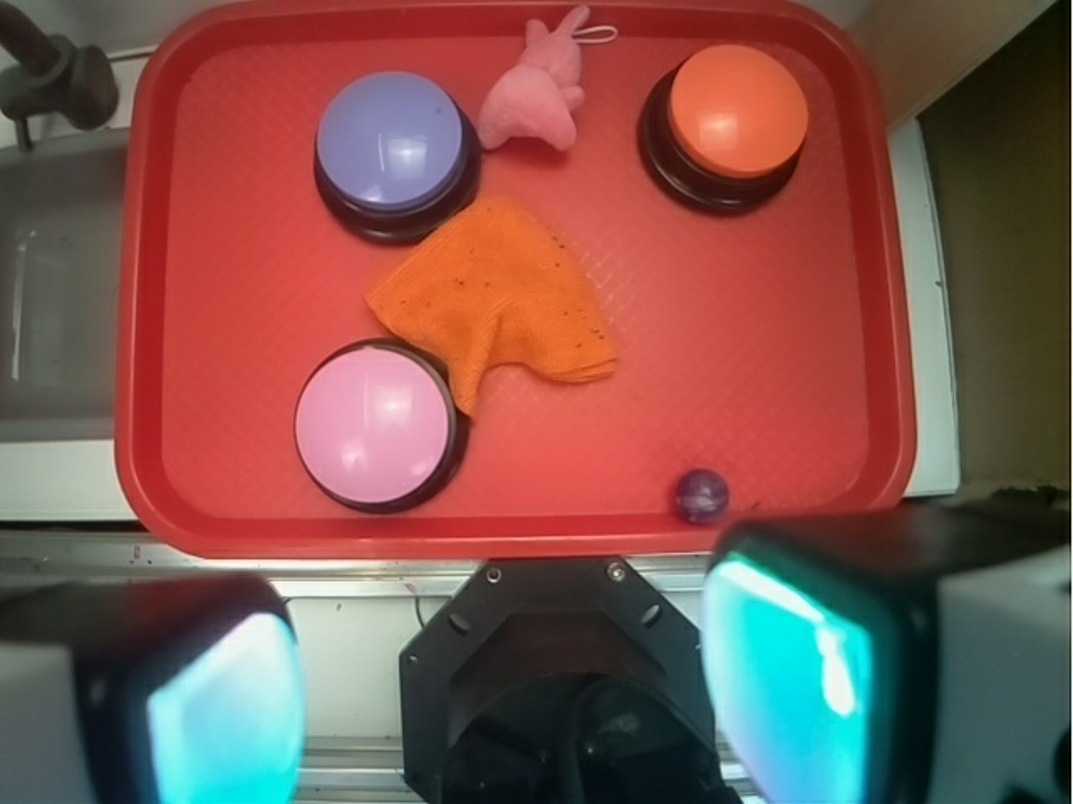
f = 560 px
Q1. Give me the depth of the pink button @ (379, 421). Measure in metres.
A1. About 0.247 m from the camera.

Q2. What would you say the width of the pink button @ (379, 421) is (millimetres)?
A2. It's about 73 mm across.

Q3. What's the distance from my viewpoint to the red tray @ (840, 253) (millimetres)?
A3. Depth: 292 mm.

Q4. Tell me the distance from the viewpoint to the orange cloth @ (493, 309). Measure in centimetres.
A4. Close to 24.7 cm.

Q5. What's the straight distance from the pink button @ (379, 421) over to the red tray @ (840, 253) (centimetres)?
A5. The distance is about 25.9 cm.

